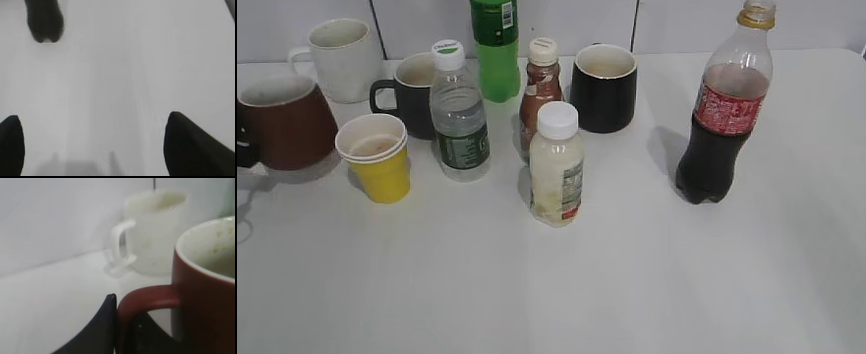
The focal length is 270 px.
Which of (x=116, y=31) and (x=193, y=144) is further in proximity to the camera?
(x=116, y=31)

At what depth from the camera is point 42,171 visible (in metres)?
0.34

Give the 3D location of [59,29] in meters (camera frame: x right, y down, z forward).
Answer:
(-0.098, -0.100, 0.450)

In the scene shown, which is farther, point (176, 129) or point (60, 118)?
point (60, 118)

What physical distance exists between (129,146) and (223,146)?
11.11 inches

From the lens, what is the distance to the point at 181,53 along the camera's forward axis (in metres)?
0.46

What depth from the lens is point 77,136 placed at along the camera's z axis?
1.219 feet

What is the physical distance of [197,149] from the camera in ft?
0.30

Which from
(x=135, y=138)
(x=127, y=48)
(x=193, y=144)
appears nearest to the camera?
(x=193, y=144)

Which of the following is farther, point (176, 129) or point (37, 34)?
point (37, 34)

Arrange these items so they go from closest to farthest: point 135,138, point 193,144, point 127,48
point 193,144 < point 135,138 < point 127,48

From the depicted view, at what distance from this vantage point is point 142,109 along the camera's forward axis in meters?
0.40

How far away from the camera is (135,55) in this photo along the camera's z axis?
45.5 cm

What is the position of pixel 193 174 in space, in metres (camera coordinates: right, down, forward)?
(0.026, 0.029, 0.096)

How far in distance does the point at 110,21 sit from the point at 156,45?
9.6cm

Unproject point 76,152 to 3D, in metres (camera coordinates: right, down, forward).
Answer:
(-0.054, 0.085, 0.360)

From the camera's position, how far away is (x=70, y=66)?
43.4cm

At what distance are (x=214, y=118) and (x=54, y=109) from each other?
229 millimetres

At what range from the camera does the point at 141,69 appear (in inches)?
17.31

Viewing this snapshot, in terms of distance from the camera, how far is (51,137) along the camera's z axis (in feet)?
1.21

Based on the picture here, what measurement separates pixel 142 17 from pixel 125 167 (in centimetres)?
27.8

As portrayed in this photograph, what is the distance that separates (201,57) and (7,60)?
1.047ft
